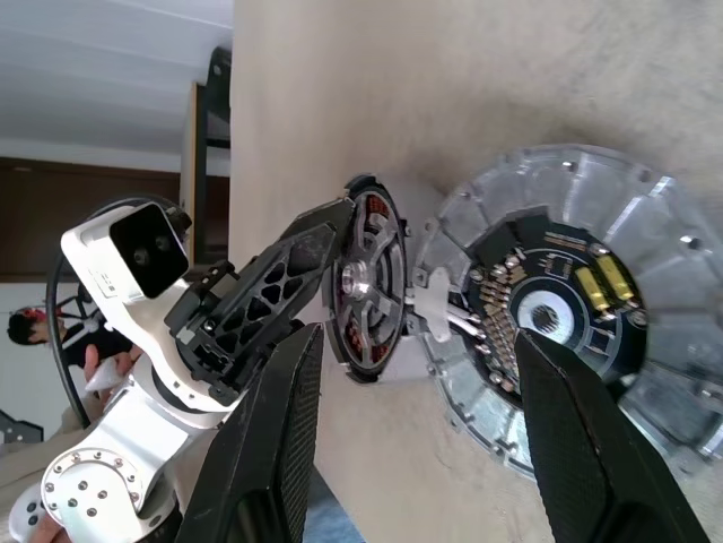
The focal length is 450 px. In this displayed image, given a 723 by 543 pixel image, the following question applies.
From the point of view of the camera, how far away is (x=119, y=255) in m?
0.193

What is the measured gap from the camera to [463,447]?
0.176m

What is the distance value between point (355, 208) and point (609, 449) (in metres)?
0.145

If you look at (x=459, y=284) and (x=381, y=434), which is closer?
(x=459, y=284)

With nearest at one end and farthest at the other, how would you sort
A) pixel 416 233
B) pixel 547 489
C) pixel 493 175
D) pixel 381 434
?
pixel 547 489 < pixel 493 175 < pixel 416 233 < pixel 381 434

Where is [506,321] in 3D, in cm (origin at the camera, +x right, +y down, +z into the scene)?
(4.3, 1.4, 12.7)

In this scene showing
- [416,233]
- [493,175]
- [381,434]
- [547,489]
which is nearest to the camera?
[547,489]

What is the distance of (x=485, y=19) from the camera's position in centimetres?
16.3

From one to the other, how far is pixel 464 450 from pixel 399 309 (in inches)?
2.45

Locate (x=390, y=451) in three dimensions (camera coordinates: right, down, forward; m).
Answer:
(0.017, 0.090, 0.222)

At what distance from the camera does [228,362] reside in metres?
0.193

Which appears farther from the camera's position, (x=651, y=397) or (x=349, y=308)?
(x=349, y=308)

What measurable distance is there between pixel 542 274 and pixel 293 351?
2.76 inches

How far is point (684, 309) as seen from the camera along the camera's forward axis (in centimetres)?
8.9

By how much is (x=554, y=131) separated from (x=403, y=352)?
3.73 inches

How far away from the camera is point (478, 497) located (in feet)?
0.554

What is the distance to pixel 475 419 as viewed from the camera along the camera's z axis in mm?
135

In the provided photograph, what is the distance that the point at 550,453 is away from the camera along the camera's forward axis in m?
0.081

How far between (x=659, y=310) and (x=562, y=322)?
2.3cm

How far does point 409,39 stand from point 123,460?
25.3 centimetres

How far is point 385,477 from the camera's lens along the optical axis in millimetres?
227

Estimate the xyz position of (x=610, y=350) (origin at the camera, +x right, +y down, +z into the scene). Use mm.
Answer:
(59, 18, 103)
